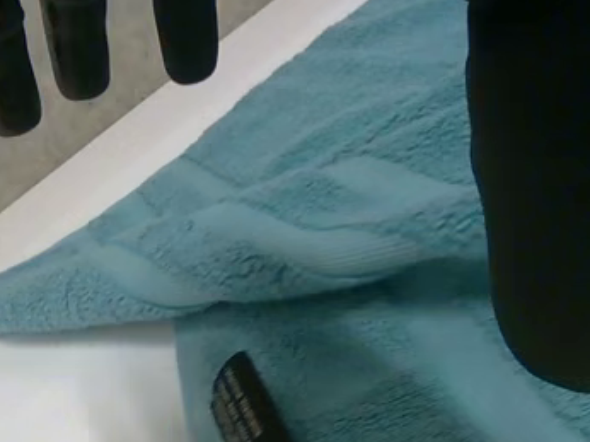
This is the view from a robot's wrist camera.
<question>In this picture, how far from the camera is pixel (x=109, y=115)?
A. 0.350 metres
B. 0.671 metres</question>
<answer>B</answer>
<question>Please report the distance between the lens and pixel (x=29, y=151).
A. 1.607 metres
B. 1.020 metres
C. 0.647 metres</question>
<answer>C</answer>
<question>Less than 0.3 metres from the camera: is that where pixel (x=17, y=144) is?
A. No
B. Yes</question>
<answer>A</answer>
<question>Where along the depth axis is pixel (x=239, y=40), counting from the camera?
A. 1.556 metres
B. 1.014 metres
C. 0.661 metres
D. 0.431 metres</question>
<answer>C</answer>
